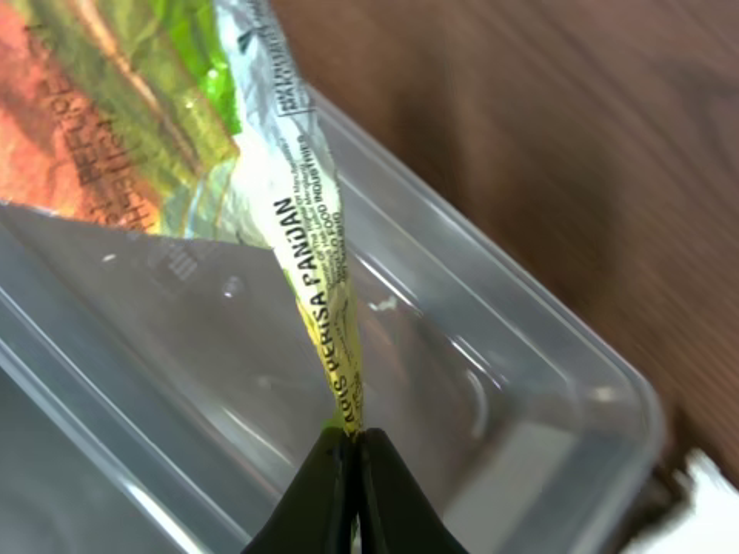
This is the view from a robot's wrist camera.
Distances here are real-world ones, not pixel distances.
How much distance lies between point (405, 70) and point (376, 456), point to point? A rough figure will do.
approximately 26 cm
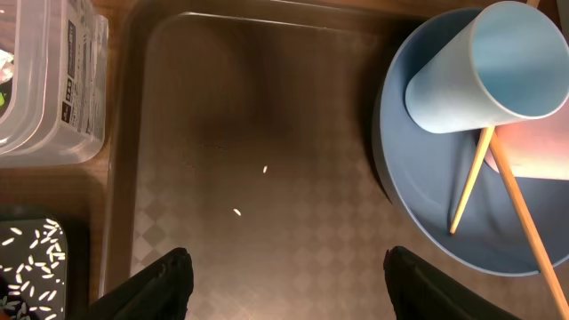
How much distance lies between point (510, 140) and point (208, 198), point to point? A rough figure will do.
approximately 23 cm
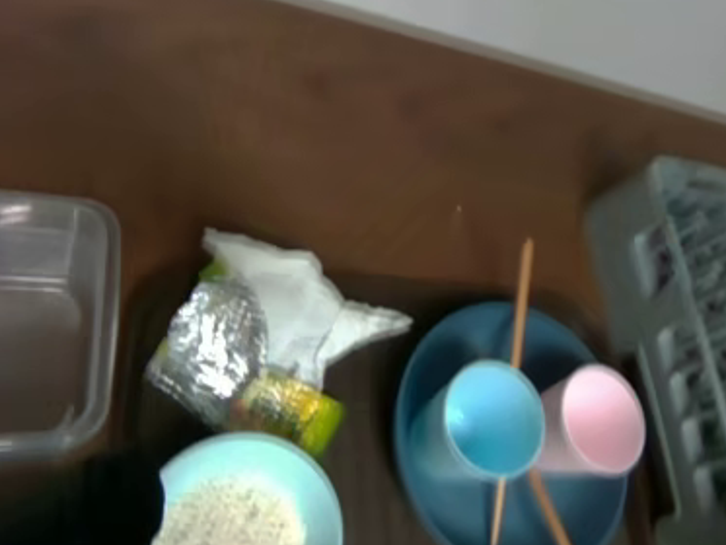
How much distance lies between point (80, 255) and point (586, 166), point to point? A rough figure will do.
approximately 50 cm
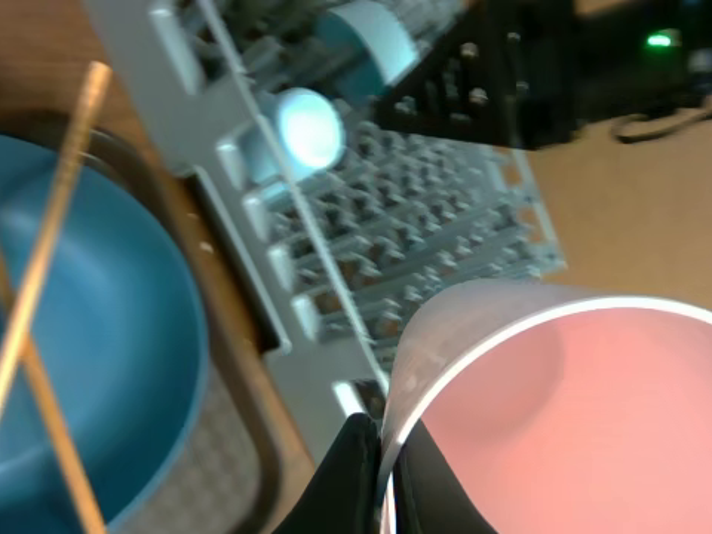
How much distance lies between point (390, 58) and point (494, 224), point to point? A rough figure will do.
approximately 34 cm
